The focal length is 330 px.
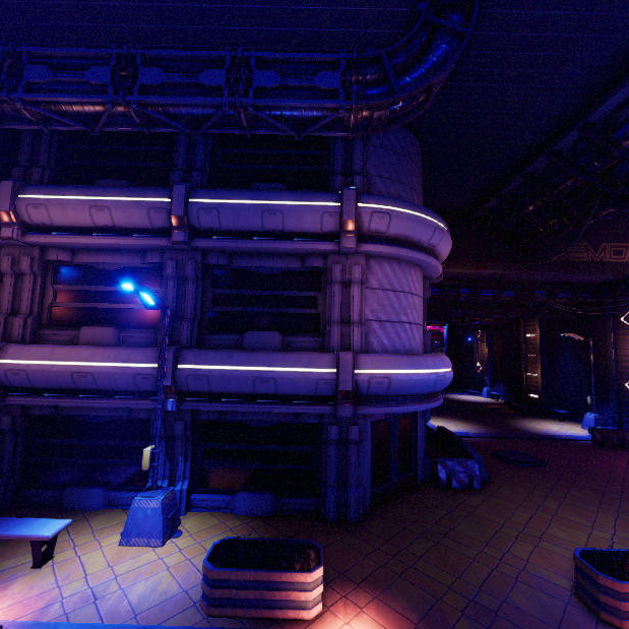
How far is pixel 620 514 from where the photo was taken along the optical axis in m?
9.86

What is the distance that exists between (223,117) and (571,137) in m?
11.7

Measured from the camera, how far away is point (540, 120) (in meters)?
10.9

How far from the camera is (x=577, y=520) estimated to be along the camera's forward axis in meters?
9.45

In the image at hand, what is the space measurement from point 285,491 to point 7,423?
823 centimetres

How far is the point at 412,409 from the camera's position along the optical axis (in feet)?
31.2

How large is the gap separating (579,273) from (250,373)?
1921 centimetres

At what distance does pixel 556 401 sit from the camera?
25427 millimetres

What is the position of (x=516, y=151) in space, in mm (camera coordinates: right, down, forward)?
(7969, -6405, 12683)

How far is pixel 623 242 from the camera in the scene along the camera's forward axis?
18.0 m

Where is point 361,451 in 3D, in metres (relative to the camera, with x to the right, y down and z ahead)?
(1.37, 4.00, 9.50)

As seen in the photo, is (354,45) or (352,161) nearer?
(354,45)

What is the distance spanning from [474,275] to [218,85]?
17.2 metres

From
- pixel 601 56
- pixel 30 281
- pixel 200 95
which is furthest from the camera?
pixel 30 281

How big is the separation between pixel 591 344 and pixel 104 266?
27097 millimetres

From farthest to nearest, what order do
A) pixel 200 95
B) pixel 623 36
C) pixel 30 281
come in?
1. pixel 30 281
2. pixel 623 36
3. pixel 200 95

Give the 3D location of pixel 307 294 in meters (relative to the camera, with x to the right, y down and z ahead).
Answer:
(-0.22, -0.64, 10.23)

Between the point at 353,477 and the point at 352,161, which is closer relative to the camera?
the point at 353,477

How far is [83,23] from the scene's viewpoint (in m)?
8.12

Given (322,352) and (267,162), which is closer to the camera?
(322,352)

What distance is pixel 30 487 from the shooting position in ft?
32.0

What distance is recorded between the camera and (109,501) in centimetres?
958

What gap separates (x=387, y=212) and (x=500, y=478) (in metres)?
11.0
